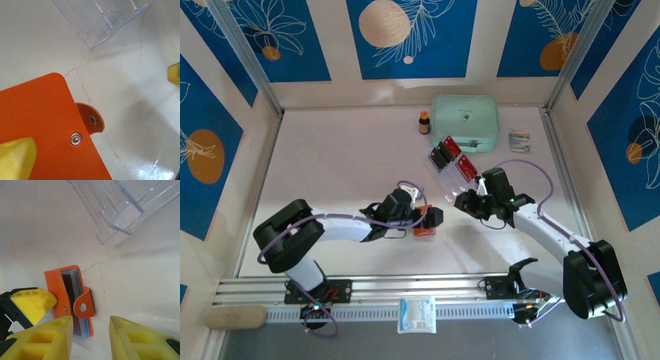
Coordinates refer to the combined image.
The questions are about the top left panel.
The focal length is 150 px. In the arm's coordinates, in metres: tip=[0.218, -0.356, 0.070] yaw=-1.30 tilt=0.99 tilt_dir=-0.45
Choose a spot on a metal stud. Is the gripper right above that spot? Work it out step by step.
Metal stud: at (75, 139)
Spot straight below the gripper: (89, 142)
Error right in the picture ≈ -0.010 m
Error up in the picture ≈ 0.002 m
Picture right, in the arm's axes = (cos(yaw), sin(yaw)) = (cos(-1.30), sin(-1.30)) = (0.267, -0.964)
Picture up, in the arm's axes = (-sin(yaw), cos(yaw)) = (0.964, 0.267)
Move = error right × picture right + error up × picture up = -0.010 × (0.267, -0.964) + 0.002 × (0.964, 0.267) = (-0.001, 0.010) m
Goal = tip + move = (0.218, -0.356) + (-0.001, 0.010) = (0.217, -0.346) m
Length of the move = √((-0.001)² + 0.010²) = 0.010 m
Lined up (within 0.02 m)? 0.010 < 0.02, so yes
